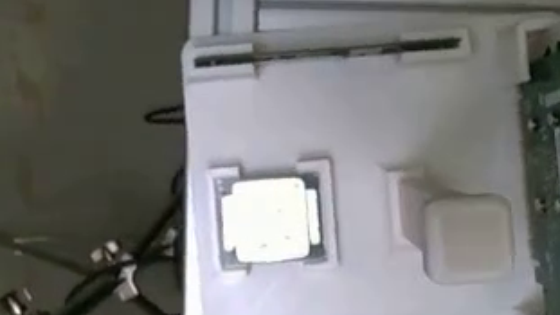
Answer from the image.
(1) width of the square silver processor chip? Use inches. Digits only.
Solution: 2.1
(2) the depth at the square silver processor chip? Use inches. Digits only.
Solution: 14.4
